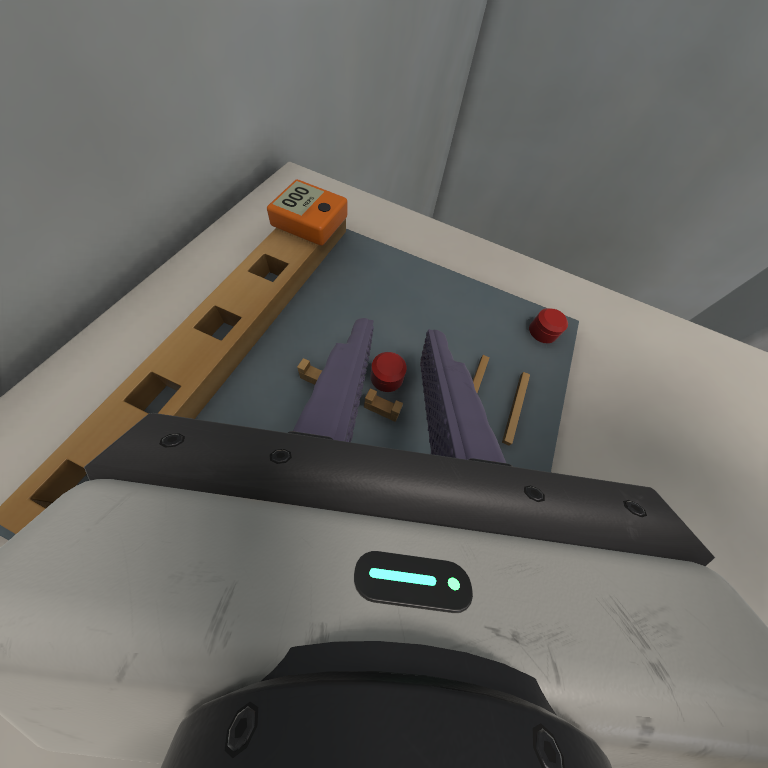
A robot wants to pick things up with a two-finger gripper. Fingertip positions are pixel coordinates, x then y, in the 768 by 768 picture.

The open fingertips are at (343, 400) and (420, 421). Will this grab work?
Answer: Yes

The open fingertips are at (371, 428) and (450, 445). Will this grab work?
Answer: No

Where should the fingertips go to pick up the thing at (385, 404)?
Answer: [[348, 394], [417, 423]]

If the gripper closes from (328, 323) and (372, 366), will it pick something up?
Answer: No

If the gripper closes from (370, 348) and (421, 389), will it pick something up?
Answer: Yes

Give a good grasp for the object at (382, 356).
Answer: [[355, 369], [418, 383]]

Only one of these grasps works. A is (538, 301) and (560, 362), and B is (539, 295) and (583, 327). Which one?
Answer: A

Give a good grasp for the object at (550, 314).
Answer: [[521, 314], [567, 346]]

